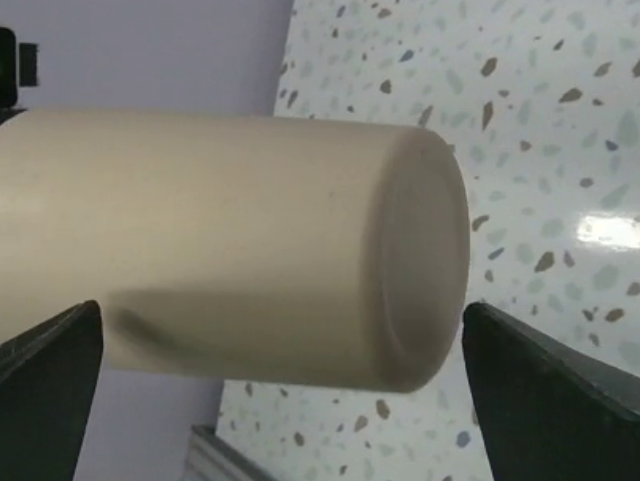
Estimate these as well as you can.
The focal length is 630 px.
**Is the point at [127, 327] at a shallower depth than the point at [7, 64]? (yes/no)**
yes

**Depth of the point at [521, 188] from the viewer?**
about 53.0 centimetres

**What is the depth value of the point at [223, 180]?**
about 14.1 centimetres

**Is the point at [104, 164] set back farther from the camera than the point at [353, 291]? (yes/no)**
yes

